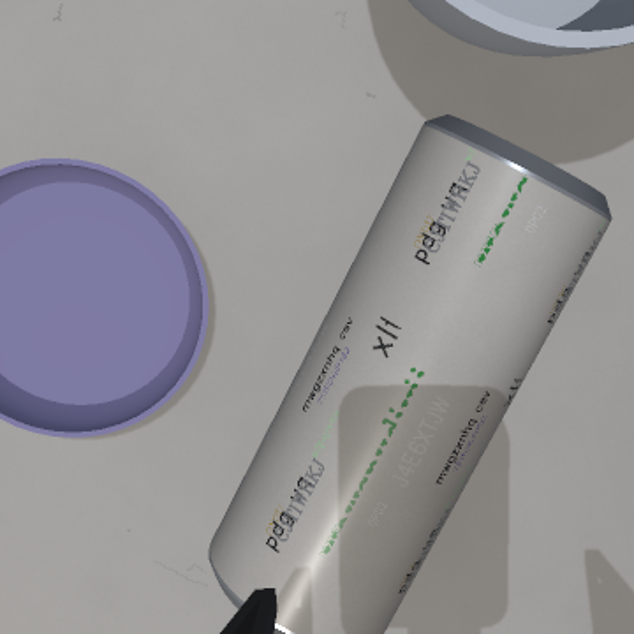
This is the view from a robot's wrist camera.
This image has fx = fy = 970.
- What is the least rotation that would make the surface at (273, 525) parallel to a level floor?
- 37 degrees
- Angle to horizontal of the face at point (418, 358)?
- 9 degrees
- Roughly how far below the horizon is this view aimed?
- 79 degrees
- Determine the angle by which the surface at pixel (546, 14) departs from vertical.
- 90 degrees
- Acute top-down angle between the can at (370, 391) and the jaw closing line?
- 61 degrees
